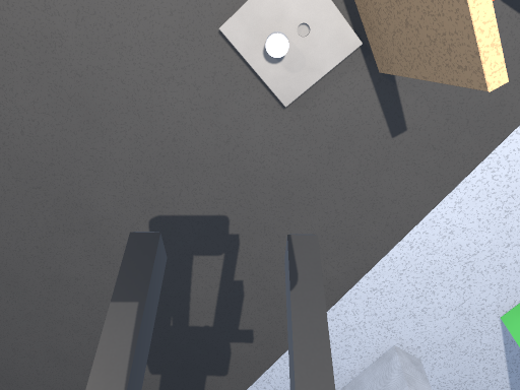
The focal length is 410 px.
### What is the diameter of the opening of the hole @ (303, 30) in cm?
1 cm

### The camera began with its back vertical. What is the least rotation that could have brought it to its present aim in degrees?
62°

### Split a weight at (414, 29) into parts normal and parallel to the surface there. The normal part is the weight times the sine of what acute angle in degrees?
15°

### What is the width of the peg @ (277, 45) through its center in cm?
2 cm

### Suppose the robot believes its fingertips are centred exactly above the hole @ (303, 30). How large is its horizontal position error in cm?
6 cm

